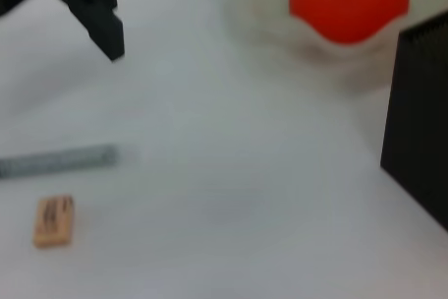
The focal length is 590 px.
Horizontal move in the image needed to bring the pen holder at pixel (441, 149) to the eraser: left.
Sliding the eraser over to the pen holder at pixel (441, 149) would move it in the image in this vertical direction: up.
